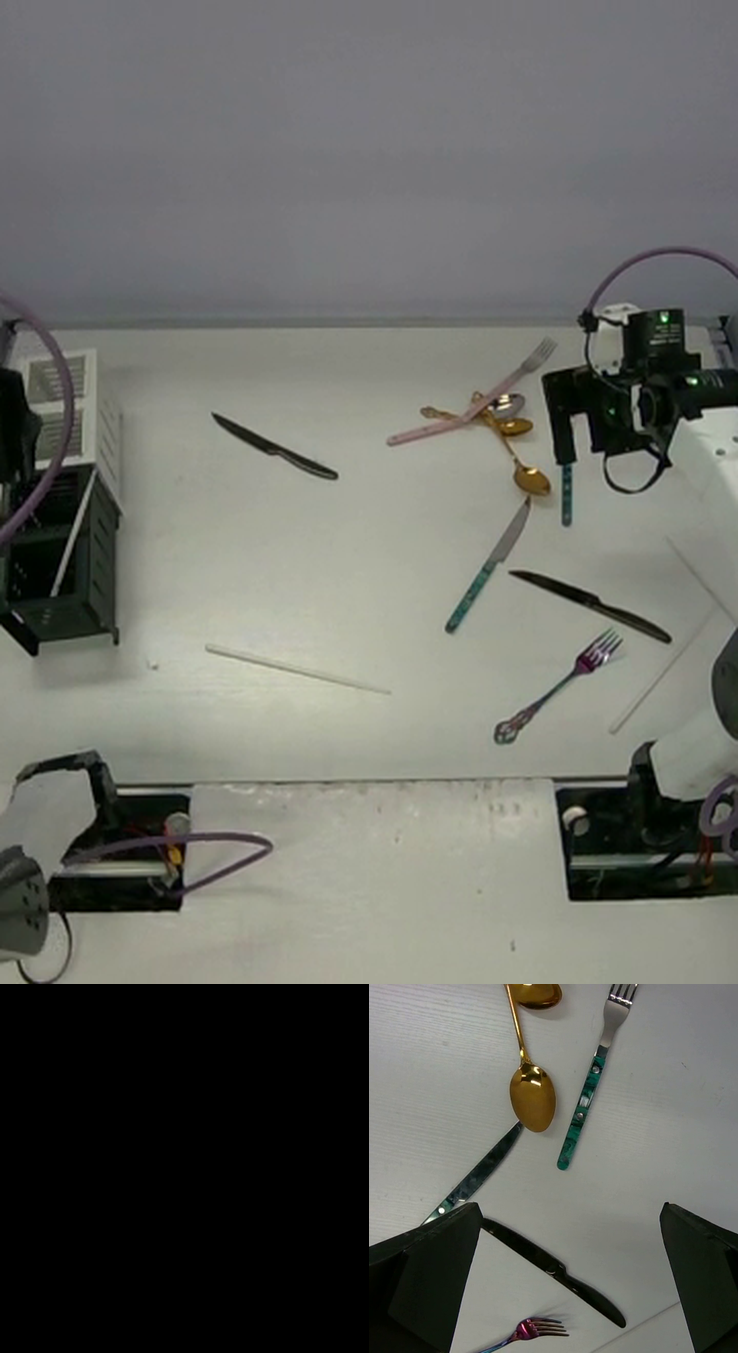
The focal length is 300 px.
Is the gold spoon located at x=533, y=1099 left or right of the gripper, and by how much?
left: 3.3 centimeters
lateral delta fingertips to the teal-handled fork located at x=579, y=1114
right: 0.9 centimeters
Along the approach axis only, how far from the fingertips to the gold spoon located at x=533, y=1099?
roughly 14.8 centimeters
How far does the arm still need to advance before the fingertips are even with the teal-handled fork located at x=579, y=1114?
roughly 15.0 centimeters
